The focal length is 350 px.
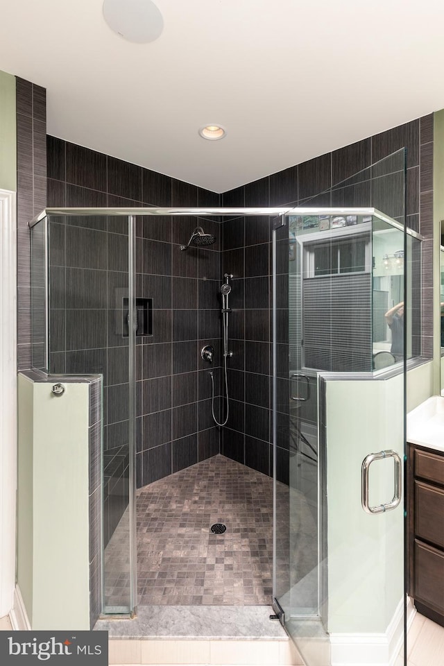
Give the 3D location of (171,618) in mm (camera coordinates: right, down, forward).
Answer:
(-224, 1252, 1530)

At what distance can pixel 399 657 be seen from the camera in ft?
3.17

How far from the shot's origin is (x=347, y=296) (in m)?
1.17

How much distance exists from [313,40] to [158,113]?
0.93m

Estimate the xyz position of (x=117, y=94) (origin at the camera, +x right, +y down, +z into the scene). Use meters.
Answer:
(-0.55, -1.25, 1.83)

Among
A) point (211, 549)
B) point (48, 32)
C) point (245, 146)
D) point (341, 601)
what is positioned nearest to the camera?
point (341, 601)

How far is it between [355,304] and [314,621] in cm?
120

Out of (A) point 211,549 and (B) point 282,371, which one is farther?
(A) point 211,549

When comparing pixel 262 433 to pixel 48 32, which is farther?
pixel 262 433

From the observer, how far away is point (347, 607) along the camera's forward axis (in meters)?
1.18

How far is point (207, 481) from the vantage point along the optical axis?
291 centimetres

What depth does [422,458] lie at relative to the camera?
1.68 m

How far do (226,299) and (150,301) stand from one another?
0.82 metres

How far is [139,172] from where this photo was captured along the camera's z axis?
2.75 metres

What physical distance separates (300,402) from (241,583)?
3.41 ft

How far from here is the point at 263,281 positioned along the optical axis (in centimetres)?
298

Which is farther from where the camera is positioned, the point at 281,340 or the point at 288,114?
the point at 288,114

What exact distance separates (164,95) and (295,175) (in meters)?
1.24

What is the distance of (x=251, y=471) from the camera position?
309 cm

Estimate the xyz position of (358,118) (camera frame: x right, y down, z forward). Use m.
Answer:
(0.81, -1.27, 2.06)

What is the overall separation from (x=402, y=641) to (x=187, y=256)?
8.96 ft

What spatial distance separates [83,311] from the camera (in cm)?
152

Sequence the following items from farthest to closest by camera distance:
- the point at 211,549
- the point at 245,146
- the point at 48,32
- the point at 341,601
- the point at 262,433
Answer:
1. the point at 262,433
2. the point at 245,146
3. the point at 211,549
4. the point at 48,32
5. the point at 341,601
